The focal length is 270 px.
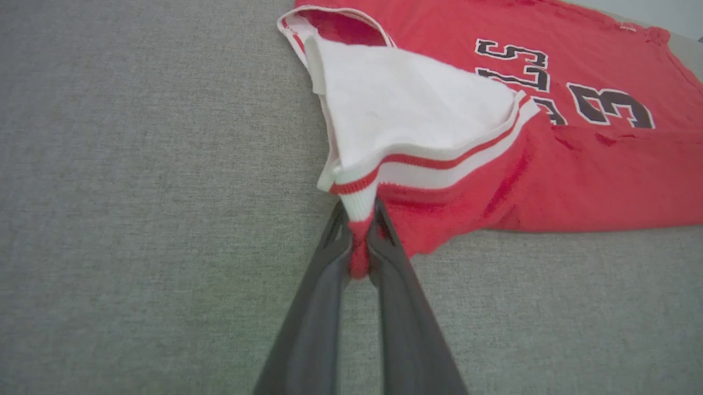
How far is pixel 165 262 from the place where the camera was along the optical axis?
0.118 metres

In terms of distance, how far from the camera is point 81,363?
10.0 centimetres

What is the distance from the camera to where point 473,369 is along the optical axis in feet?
0.398

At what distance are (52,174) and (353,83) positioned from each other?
0.507 ft

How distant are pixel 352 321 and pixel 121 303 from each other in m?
0.099

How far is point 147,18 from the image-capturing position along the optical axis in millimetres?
174

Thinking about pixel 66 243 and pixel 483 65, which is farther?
pixel 483 65

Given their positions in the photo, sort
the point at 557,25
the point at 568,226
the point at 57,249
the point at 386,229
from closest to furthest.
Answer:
the point at 386,229, the point at 57,249, the point at 568,226, the point at 557,25

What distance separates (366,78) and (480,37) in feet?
0.507

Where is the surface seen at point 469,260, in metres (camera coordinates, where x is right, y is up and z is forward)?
(0.062, -0.038, 0.138)

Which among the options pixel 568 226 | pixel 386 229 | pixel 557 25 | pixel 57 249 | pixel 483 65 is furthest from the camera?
pixel 557 25

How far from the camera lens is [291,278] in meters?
0.123

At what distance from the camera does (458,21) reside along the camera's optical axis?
0.741ft

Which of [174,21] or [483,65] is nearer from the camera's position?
[174,21]

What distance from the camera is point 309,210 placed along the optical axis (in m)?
0.135

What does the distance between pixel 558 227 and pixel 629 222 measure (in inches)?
2.26

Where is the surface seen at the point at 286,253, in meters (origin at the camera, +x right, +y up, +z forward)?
(-0.030, -0.031, 0.126)

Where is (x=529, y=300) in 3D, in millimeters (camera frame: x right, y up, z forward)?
(93, -59, 136)

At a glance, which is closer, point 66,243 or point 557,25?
point 66,243

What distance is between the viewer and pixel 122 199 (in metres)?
0.125

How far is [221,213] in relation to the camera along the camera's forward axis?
0.129m

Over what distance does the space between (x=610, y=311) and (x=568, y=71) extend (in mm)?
189

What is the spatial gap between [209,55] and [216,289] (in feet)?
0.464
